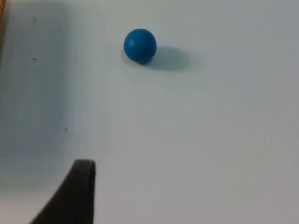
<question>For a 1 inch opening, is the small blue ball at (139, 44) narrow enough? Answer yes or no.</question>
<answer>No</answer>
